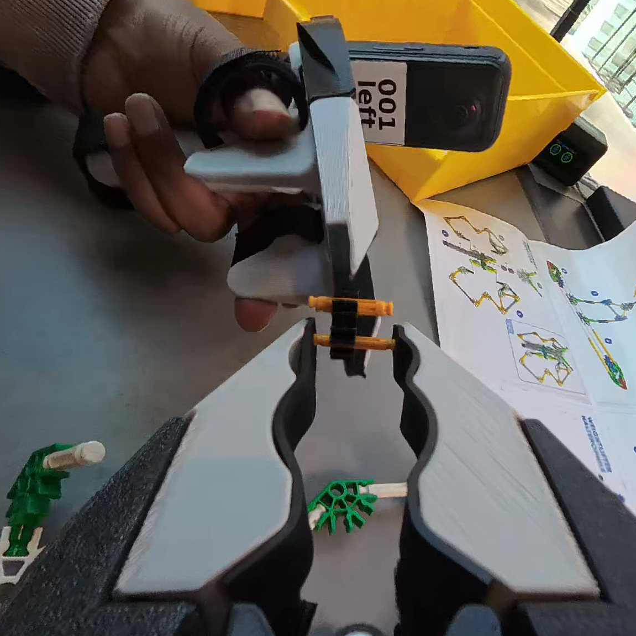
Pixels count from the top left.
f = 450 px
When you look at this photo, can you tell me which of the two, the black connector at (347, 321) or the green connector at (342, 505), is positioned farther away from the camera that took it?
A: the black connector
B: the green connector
B
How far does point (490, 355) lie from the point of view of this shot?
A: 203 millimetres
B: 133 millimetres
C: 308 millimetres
C
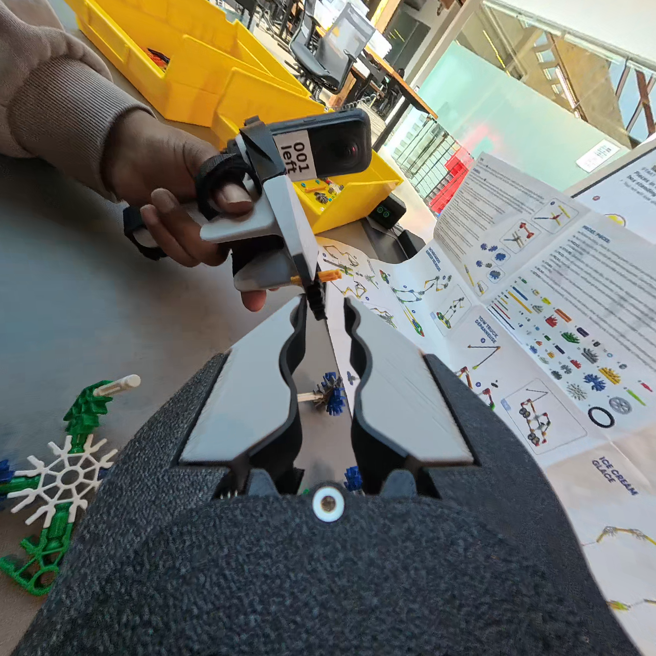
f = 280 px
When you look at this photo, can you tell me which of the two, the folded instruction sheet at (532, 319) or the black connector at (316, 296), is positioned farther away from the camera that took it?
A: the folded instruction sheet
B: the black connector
A
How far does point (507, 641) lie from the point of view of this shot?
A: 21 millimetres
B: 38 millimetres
B
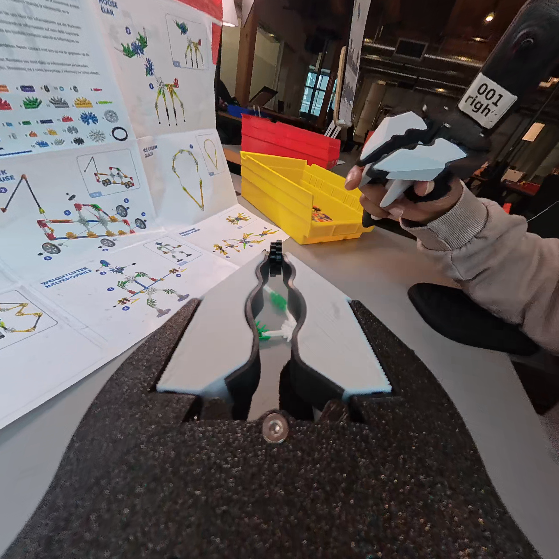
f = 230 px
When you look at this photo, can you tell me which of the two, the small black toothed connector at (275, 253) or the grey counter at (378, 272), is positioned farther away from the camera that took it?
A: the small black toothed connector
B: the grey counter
B
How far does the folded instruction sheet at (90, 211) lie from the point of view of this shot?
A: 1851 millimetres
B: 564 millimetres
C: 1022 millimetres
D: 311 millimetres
D
